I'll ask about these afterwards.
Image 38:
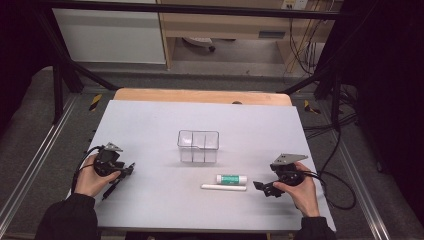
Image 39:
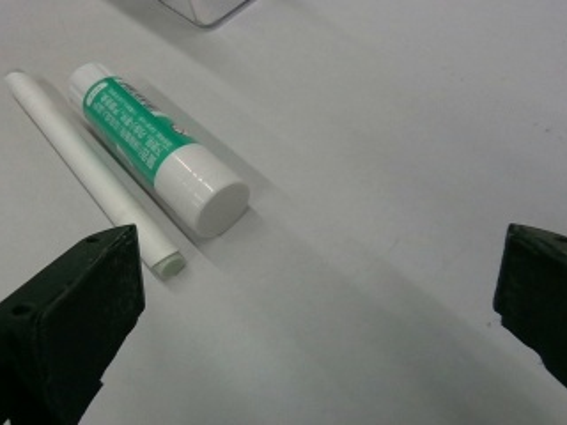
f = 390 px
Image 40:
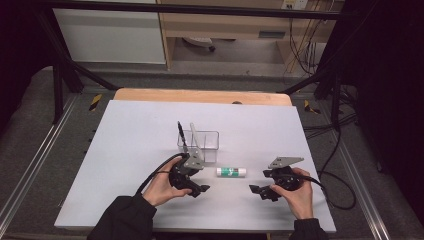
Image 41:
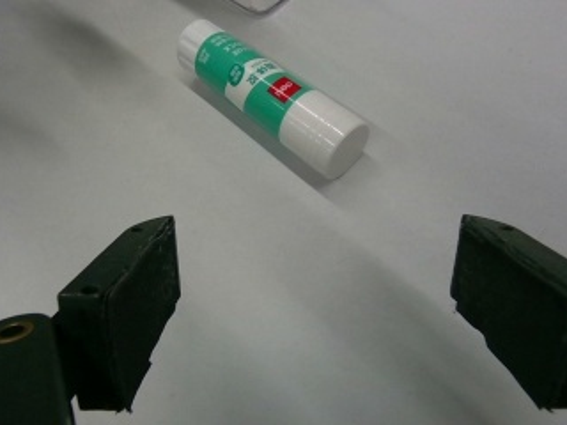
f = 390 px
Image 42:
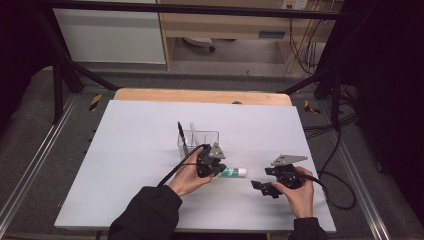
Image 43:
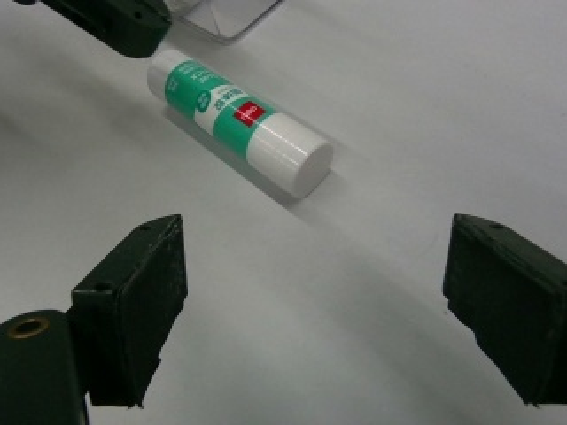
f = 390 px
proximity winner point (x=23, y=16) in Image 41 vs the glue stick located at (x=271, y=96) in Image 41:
The glue stick located at (x=271, y=96) in Image 41
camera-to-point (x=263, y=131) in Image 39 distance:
0.172 meters
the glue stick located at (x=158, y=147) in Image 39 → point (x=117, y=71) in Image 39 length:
0.086 meters
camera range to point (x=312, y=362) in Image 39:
0.126 meters
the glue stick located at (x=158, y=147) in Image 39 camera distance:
0.142 meters
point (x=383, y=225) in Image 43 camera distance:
0.152 meters
